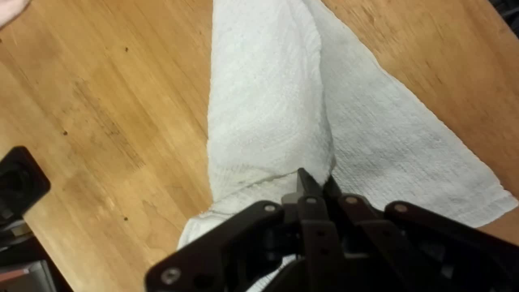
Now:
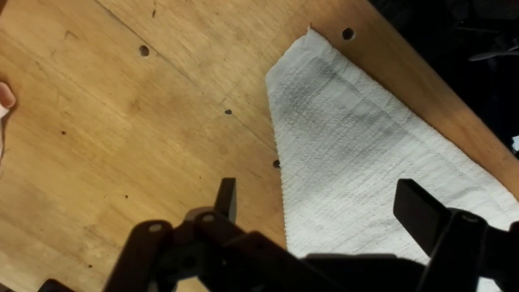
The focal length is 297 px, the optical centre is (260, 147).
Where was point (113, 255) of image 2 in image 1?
[92, 121]
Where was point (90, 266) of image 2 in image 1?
[65, 133]
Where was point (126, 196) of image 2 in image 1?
[126, 49]
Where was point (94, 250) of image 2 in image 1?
[76, 112]
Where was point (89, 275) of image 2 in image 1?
[60, 146]
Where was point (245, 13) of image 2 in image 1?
out of view
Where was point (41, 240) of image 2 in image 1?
[31, 95]
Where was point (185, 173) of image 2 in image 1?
[186, 27]
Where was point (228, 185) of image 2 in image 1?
on the gripper
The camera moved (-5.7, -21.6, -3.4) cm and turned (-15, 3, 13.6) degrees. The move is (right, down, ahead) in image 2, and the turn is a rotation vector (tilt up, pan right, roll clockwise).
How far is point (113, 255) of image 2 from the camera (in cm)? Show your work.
In image 1: (92, 121)
Lens distortion: small
Without the rotation = (92, 121) rotated by (15, -3, -13.6) degrees = (52, 84)
Shift in y = 84 − 255 = -171 px
Pixels from centre = 84 − 147 = -63 px
Depth = (focal length × move down − pixels from centre × move ahead) ÷ shift = (297 × (-21.6) − (-63) × (-3.4)) ÷ (-171) = (-6415.2 − 214.2) ÷ (-171) = -6629.4 ÷ (-171) = 38.8 cm
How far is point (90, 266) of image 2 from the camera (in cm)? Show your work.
In image 1: (65, 133)
Lens distortion: small
Without the rotation = (65, 133) rotated by (15, -3, -13.6) degrees = (29, 104)
Shift in y = 104 − 266 = -162 px
Pixels from centre = 104 − 147 = -43 px
Depth = (focal length × move down − pixels from centre × move ahead) ÷ shift = (297 × (-21.6) − (-43) × (-3.4)) ÷ (-162) = (-6415.2 − 146.2) ÷ (-162) = -6561.4 ÷ (-162) = 40.5 cm
